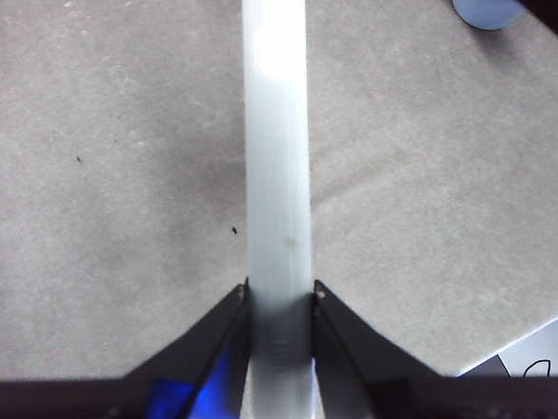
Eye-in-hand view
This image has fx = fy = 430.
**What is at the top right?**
It is a light blue, rounded object, only partly in view.

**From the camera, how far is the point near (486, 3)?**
Around 34.0 centimetres.

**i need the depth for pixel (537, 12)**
Around 27.6 centimetres.

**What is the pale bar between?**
The gripper's dark fingers.

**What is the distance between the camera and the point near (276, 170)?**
Around 11.5 centimetres.

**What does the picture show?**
A dark gripper holds a long, pale, smooth bar above a grey, speckled surface.

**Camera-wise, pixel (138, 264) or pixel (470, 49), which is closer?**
Pixel (138, 264).

